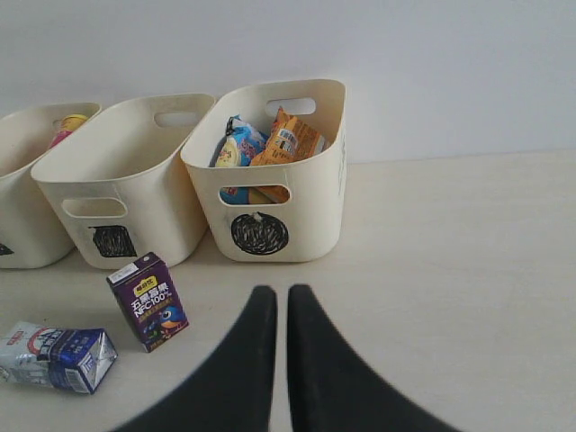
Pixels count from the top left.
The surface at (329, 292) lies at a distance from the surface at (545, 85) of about 0.401 m.
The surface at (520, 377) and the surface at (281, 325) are 0.346 m apart.
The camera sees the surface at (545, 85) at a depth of 0.590 m.
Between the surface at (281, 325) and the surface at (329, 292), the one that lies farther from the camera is the surface at (329, 292).
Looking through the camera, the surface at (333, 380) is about 0.073 m away.
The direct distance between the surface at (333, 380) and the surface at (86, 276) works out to 0.569 m.
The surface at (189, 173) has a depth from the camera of 0.483 m.
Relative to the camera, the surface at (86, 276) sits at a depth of 0.572 m.
